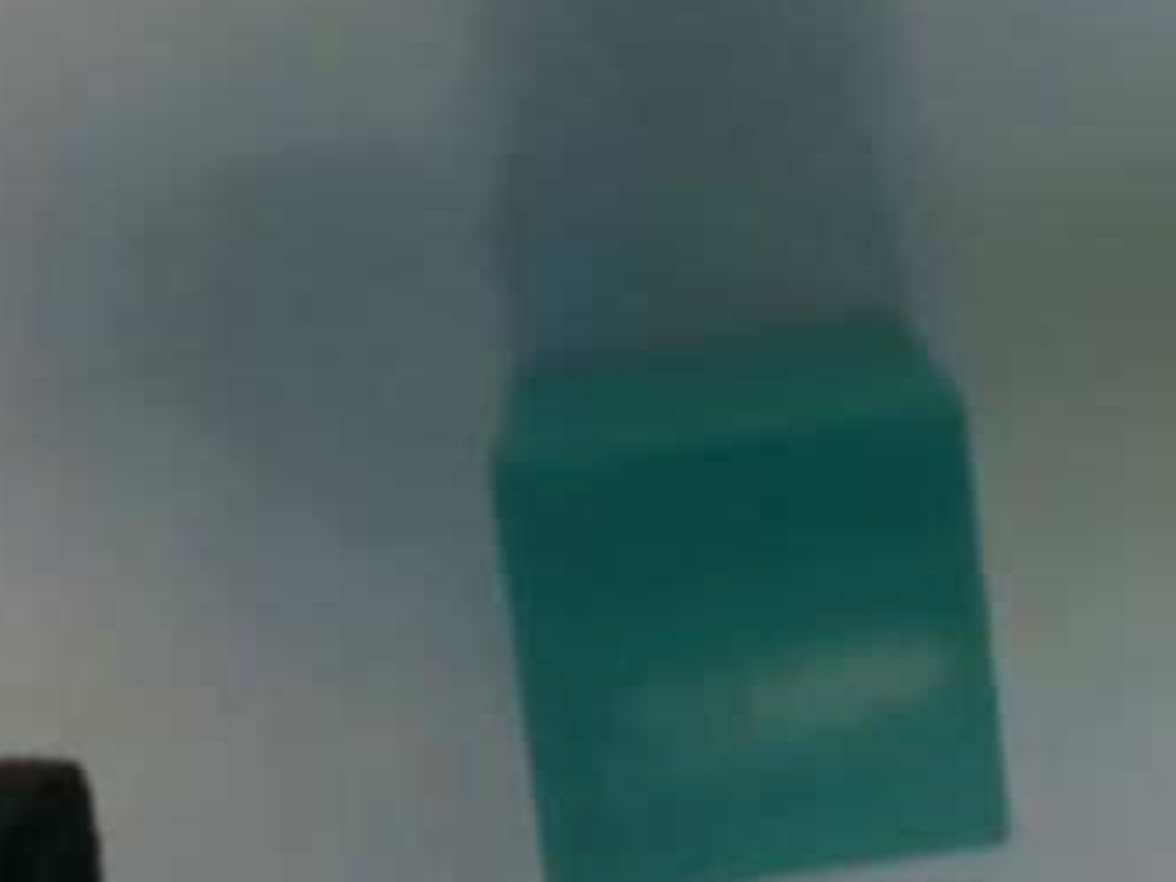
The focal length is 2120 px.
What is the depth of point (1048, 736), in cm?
23.7
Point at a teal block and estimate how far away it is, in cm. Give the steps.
Pixel: (733, 523)
Opposite edges: (516, 641), (977, 577)
Size in pixels = √((977 − 516)² + (641 − 577)²) = 465 px
Physical size ≈ 4.1 cm
Distance = focal length × physical size ÷ size in pixels = 2120 × 4.1 ÷ 465 = 18.7 cm
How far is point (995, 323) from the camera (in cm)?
22.9
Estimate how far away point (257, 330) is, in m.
0.226
